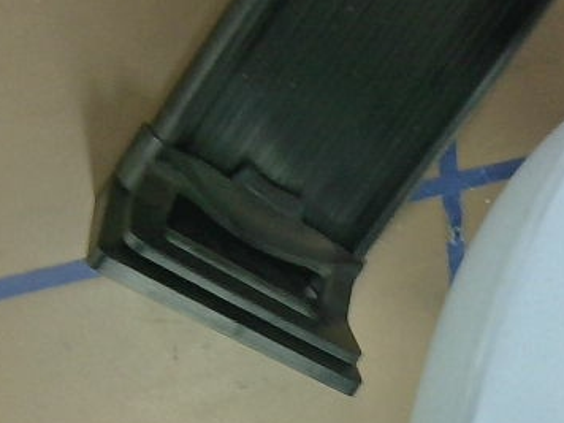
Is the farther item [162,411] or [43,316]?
[162,411]

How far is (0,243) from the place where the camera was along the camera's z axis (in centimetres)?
32.2

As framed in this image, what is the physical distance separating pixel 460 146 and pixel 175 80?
13.5cm

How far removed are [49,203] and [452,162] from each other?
182mm

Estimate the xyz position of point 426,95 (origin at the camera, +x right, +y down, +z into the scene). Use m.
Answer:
(0.064, -0.051, 0.323)

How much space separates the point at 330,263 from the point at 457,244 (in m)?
0.078

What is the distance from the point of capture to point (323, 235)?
0.335 meters

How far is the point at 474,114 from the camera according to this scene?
344 millimetres

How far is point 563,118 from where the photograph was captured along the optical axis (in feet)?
1.160

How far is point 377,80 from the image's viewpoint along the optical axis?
0.316 metres

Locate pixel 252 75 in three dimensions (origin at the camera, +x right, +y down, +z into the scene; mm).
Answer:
(-12, -55, 307)

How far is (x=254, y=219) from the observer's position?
31.0 centimetres

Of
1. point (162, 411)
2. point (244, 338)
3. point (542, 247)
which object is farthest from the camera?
point (162, 411)

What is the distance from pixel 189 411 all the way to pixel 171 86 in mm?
159

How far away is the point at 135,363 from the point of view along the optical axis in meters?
0.350

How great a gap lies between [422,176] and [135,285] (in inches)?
5.70

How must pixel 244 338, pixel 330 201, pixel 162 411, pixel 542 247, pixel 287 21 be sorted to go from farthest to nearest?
pixel 162 411 → pixel 330 201 → pixel 287 21 → pixel 244 338 → pixel 542 247

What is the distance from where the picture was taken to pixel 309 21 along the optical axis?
30.3 cm

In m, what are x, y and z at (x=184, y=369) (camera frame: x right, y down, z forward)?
(-0.047, 0.077, 0.357)

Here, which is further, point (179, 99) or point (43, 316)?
point (43, 316)

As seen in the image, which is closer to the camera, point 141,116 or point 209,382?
point 141,116

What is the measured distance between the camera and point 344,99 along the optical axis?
31.6 centimetres

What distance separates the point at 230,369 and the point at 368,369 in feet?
0.238
